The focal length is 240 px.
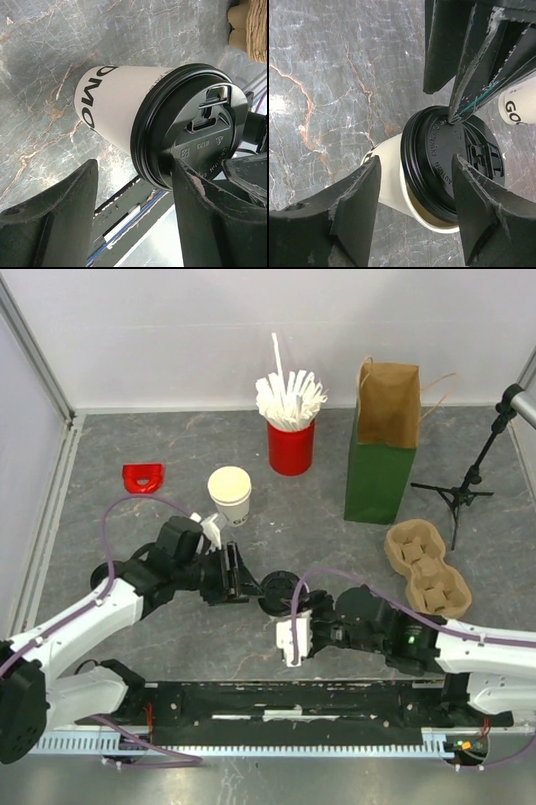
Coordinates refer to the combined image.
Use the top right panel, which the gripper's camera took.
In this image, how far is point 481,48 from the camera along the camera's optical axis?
0.430 ft

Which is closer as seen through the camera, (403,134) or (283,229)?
(283,229)

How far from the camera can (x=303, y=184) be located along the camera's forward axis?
0.749 feet

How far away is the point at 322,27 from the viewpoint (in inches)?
10.22

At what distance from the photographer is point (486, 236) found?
0.231 ft

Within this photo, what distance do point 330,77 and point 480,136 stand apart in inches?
6.52

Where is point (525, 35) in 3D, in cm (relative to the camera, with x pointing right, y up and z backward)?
(7.5, 6.0, -14.1)

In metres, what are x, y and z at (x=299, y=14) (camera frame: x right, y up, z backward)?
(-0.104, 0.121, -0.249)

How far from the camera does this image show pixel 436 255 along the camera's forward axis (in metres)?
0.29

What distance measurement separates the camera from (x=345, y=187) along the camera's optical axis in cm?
9.6

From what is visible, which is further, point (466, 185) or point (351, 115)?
point (351, 115)

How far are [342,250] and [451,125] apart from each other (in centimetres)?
12.1

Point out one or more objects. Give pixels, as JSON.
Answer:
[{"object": "lid", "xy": [448, 161]}]

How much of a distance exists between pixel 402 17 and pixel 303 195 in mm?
246

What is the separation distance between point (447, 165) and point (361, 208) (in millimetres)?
78

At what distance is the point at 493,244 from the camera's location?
6.5 cm

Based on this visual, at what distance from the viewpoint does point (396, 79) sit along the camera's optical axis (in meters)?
0.30

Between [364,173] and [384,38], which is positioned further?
[384,38]
